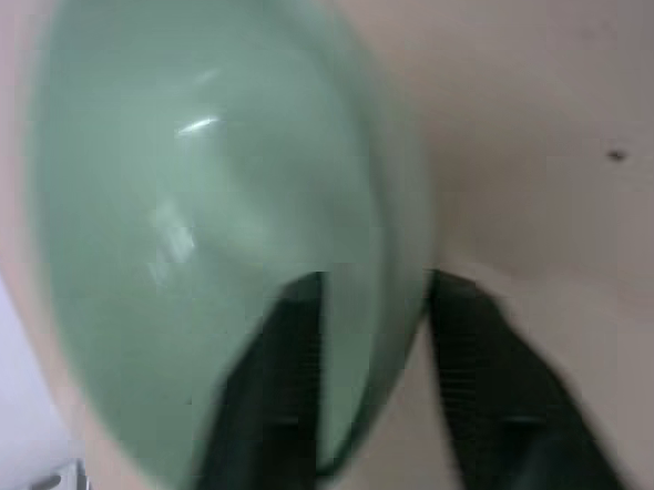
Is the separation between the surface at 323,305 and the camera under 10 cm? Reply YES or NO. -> YES
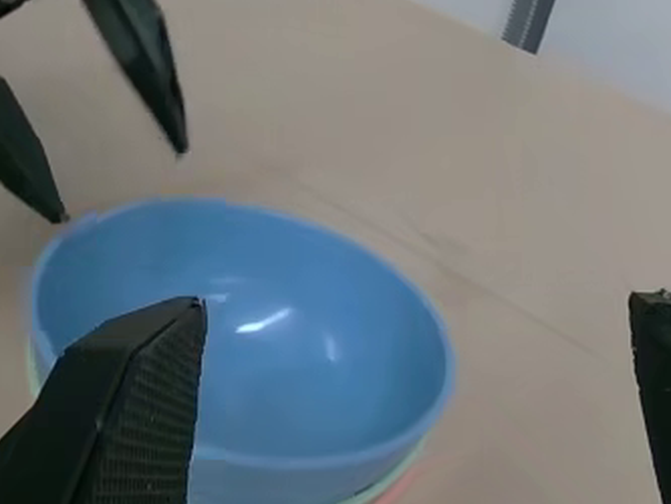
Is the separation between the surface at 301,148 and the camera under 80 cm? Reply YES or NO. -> YES
